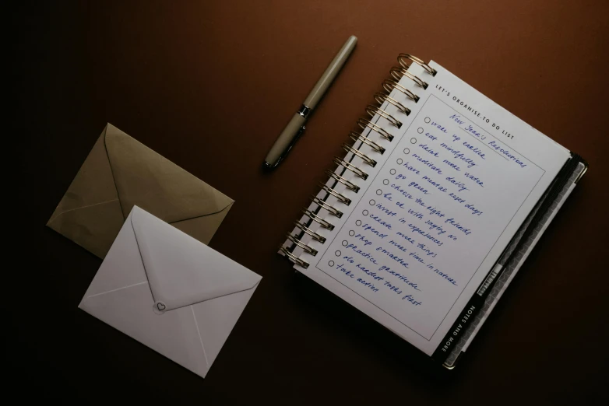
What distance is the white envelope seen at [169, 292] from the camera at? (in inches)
19.3 in.

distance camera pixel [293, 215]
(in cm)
49.9 cm.

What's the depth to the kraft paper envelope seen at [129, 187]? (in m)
0.494 m.

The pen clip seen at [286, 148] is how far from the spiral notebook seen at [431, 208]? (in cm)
13.4 cm.

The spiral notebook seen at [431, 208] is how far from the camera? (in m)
0.478 m.

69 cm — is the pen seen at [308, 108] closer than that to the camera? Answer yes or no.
Yes.

